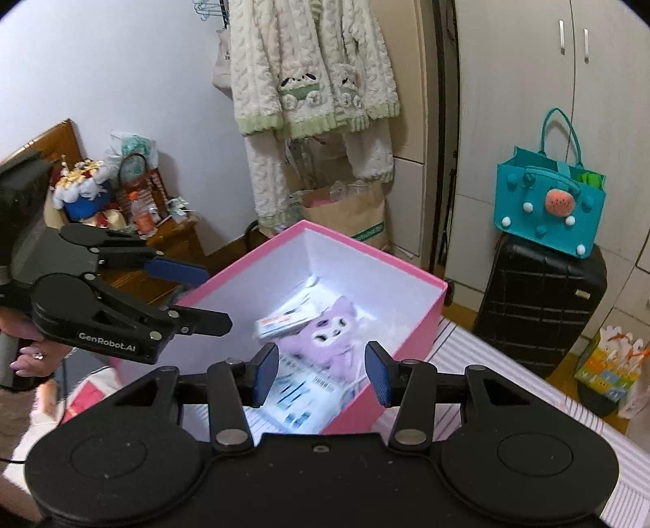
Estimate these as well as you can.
Prompt: Report the depth value at the black suitcase at column 540, row 300. Give it in meters.
Response: 0.681 metres

Prompt: Which is closer to where the photo was taken from, point column 532, row 196 or the tissue pack at column 288, row 318?
Response: the tissue pack at column 288, row 318

Prompt: If I drew a straight line from the black suitcase at column 540, row 300 to the purple plush toy at column 325, row 337, how long would it be (meters)?
Response: 0.701 metres

Prompt: camera to the teal felt bag at column 548, row 202 longer than camera to the purple plush toy at column 325, row 337? (Y/N)
Response: Y

Prompt: what is distance of point column 74, row 159 to the camera
Give it in meters.
Response: 0.821 metres

Prompt: Estimate the camera's range to point column 510, row 337. Give it in meters.
Response: 0.815 metres

Prompt: I need to know which is nearer the camera, point column 491, row 327 or point column 210, row 240.
Response: point column 491, row 327

